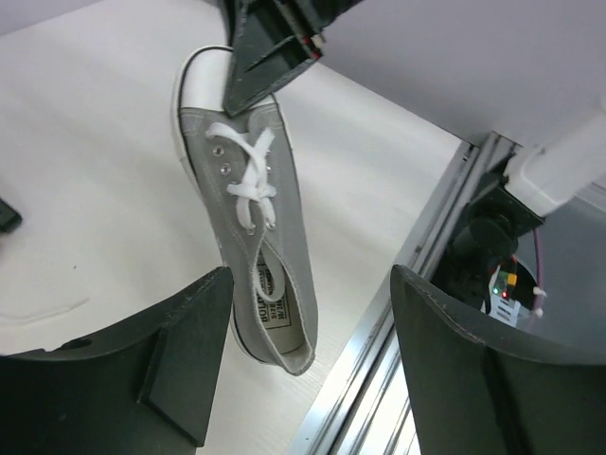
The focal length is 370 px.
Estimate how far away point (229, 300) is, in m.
0.145
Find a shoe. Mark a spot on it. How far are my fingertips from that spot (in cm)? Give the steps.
Where the fingertips would meet: pixel (310, 275), depth ~ 14.9 cm
Shoe: pixel (237, 160), depth ~ 24.9 cm
Ahead = object depth - fingertip depth = 24.9 - 14.9 = 10.0 cm
Right of the fingertips ~ -4.9 cm
Down from the fingertips ~ -6.4 cm
Total distance = sqrt(ahead**2 + right**2 + down**2) = sqrt(10.0**2 + (-4.9)**2 + (-6.4)**2) = 12.8 cm
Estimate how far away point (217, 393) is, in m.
0.358
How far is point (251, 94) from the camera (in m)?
0.282
